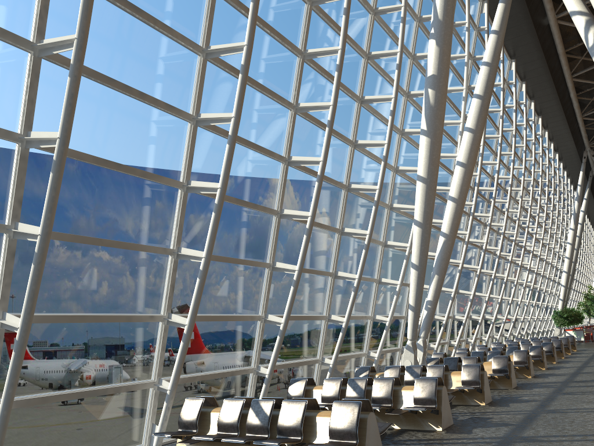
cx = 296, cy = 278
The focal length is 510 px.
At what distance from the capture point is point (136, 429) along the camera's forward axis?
847 centimetres

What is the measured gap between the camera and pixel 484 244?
21.5 m

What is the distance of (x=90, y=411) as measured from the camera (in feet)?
25.2

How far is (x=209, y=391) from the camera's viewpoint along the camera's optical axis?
9835 mm

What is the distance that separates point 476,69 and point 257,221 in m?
14.6

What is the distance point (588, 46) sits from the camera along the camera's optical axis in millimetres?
14439

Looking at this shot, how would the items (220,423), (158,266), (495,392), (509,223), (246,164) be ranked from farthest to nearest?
(509,223) → (495,392) → (246,164) → (158,266) → (220,423)

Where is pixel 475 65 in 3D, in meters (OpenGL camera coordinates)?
(7.05, 8.37, -20.14)

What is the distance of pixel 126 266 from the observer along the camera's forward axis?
784cm

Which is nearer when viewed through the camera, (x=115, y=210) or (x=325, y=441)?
(x=325, y=441)

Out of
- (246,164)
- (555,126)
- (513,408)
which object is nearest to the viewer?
(246,164)

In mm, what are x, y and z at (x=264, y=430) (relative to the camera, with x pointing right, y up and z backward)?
(-443, -2090, -7038)

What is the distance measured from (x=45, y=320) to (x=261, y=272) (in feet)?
15.5

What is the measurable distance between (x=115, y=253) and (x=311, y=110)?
517 centimetres

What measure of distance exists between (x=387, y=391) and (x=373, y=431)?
2874 millimetres

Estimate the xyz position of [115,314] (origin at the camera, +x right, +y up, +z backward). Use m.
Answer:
(-2.77, -0.55, -7.80)

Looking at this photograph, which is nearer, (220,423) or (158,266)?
(220,423)

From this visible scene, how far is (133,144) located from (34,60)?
5.69 feet

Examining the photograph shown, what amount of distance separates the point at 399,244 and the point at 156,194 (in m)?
8.64

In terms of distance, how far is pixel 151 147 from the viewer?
312 inches

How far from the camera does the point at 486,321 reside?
90.3 feet

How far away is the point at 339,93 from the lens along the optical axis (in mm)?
12201

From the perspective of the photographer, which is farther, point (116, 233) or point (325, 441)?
point (116, 233)
